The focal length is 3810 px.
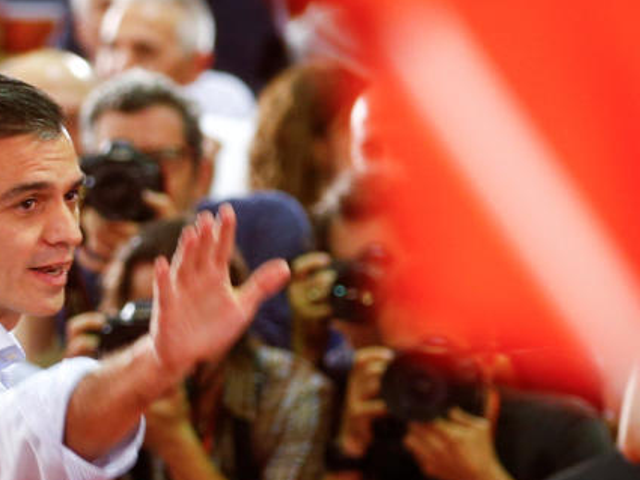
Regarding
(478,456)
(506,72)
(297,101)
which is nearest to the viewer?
(506,72)

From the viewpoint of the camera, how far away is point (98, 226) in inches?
326

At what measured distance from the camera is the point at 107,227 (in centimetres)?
826

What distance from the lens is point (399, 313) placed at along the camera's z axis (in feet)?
24.4

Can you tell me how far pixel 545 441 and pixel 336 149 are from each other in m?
2.24

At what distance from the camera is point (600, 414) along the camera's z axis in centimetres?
786

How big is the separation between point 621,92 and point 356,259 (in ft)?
20.2

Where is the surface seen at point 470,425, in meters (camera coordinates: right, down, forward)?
(0.29, 0.36, 7.43)

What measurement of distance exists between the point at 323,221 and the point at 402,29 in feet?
22.1

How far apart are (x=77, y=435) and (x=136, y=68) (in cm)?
612

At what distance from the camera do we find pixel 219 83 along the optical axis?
11.7 meters

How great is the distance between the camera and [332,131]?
9.76 metres

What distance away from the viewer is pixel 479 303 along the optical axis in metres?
1.74

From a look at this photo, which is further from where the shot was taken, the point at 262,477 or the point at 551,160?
the point at 262,477

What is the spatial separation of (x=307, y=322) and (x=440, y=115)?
6.77 meters

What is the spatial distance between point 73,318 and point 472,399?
1002 mm

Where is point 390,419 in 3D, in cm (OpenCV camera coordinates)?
(14, 36, 759)

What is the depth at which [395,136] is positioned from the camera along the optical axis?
1.87 metres

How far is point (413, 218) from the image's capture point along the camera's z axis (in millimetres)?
1792

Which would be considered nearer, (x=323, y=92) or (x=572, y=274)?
(x=572, y=274)

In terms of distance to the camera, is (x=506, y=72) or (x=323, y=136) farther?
(x=323, y=136)

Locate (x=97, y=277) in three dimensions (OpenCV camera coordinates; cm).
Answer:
(-50, 8, 856)

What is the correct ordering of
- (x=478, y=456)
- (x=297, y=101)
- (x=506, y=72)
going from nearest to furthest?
(x=506, y=72) < (x=478, y=456) < (x=297, y=101)
